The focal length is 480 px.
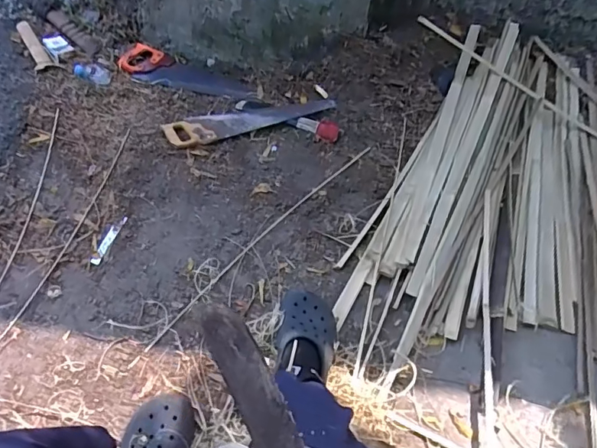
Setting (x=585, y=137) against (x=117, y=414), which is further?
(x=585, y=137)

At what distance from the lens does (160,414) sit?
81.5 cm

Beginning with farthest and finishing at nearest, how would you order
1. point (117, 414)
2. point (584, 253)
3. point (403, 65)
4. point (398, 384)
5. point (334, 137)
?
point (403, 65), point (334, 137), point (584, 253), point (398, 384), point (117, 414)

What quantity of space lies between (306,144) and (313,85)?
243 mm

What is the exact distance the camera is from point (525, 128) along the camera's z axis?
1458 mm

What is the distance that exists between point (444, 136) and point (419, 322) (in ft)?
1.956

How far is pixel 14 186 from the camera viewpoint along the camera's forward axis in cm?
120.8

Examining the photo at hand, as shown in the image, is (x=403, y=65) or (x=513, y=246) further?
(x=403, y=65)

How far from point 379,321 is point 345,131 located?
0.631m

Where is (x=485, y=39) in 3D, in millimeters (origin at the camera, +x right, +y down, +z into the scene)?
(664, -661, 1764)

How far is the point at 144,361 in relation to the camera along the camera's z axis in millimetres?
945

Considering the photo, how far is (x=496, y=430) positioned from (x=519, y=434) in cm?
4.2

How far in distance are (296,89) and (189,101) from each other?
346 mm

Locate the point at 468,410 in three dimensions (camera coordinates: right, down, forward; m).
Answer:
(0.331, 0.366, 0.961)

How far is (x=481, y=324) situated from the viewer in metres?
1.058

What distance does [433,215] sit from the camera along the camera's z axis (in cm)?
122.3

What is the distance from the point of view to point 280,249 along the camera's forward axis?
1191 mm

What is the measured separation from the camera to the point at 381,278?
3.805 feet

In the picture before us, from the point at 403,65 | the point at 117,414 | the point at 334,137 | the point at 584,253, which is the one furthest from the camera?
the point at 403,65

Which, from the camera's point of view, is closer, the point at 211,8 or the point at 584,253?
the point at 584,253

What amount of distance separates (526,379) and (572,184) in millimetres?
634

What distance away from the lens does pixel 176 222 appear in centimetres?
120.7

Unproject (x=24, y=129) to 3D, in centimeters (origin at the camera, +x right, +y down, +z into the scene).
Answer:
(-78.2, -26.9, 130.3)
